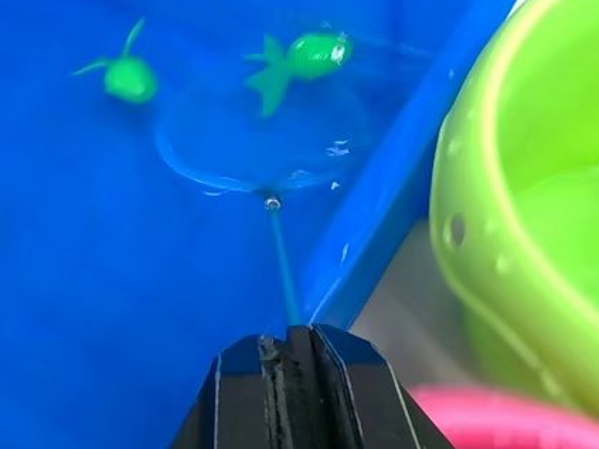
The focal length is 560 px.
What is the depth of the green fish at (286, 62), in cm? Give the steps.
Actual span ≈ 3.4 cm
Edge pixels: (252, 87), (327, 34)
Span in the image = √((327 − 252)² + (87 − 34)²) = 92 px
Distance = focal length × actual span / span in the image = 560 × 3.4 / 92 = 20.7 cm
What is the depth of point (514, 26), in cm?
12.1
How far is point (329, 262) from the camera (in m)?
0.119
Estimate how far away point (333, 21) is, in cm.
20.9
